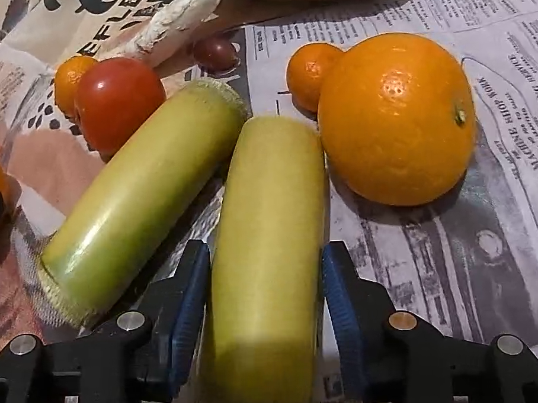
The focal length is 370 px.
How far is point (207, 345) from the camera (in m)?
0.097
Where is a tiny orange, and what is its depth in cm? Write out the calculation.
Position in the image: (310, 61)
Edges: (294, 103), (322, 42)
Apparent size = sqrt((322 - 294)^2 + (103 - 42)^2) = 67 px
Real size: about 3.2 cm
Depth = focal length * real size / apparent size = 370 * 3.2 / 67 = 17.7 cm
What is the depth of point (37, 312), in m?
0.124
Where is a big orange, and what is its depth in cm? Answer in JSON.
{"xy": [396, 106], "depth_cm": 11.3}
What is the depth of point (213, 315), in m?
0.101
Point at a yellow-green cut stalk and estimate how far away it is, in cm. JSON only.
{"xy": [140, 194], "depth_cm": 12.9}
